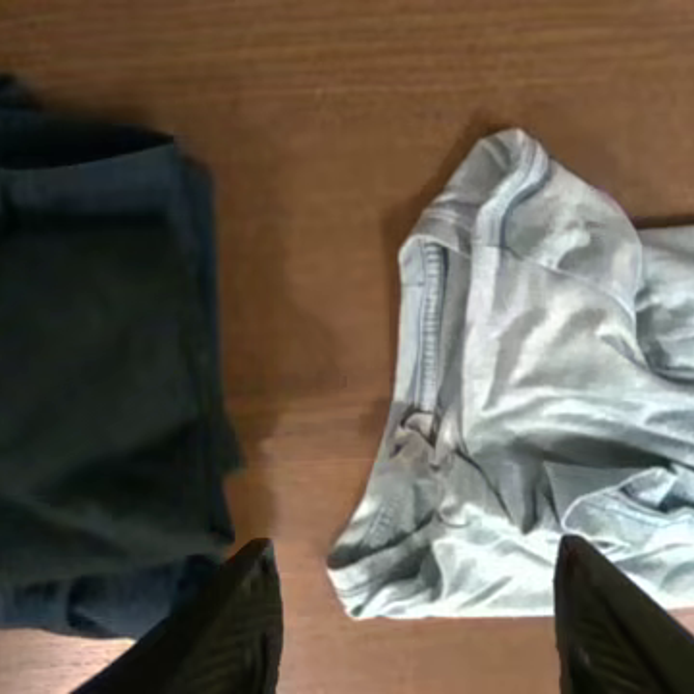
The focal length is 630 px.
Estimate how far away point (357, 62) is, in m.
0.293
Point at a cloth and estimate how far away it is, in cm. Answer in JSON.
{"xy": [20, 444], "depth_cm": 25.0}
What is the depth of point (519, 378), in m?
0.294
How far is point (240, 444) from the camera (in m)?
0.321
